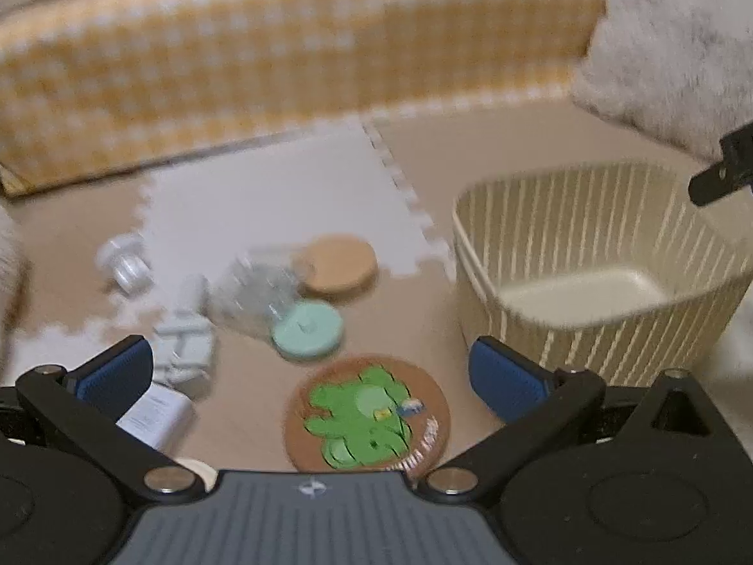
in the frame, does the tan round lid sit left or right of the cream slatted basket at (x=595, y=209)? left
Regarding the picture, is the cream slatted basket at (x=595, y=209) down or up from the mint-green disc? up
Moving the mint-green disc horizontally to reach the cream slatted basket at (x=595, y=209): right or left? right
From the camera's view, to reach the small white knob, which way must the mint-green disc travel horizontally? left
